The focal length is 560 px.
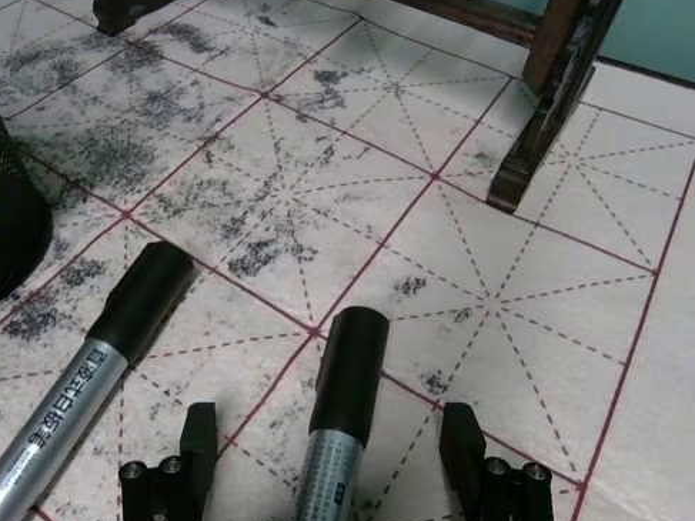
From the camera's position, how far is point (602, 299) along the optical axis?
22.2cm

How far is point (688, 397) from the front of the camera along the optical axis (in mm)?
199

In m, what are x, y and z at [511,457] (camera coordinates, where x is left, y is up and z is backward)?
(-0.051, -0.062, -0.183)

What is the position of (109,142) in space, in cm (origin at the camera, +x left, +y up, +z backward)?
(11.5, 5.7, -26.0)

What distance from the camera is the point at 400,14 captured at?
0.345m

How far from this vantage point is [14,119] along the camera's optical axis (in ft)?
0.876

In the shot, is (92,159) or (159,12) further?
(159,12)

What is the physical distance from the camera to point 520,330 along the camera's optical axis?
21.2 cm

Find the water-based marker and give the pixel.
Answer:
(338, 378)

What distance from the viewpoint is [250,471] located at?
0.174 m

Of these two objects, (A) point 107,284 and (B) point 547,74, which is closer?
(A) point 107,284

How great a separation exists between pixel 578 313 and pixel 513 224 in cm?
4.7

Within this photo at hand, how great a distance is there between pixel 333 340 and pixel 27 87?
0.223 meters

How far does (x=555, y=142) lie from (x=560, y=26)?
0.226 feet

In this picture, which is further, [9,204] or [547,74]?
[547,74]

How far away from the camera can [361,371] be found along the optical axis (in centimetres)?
18.1

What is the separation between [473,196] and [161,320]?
0.469 ft

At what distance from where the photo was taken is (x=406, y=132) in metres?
0.276
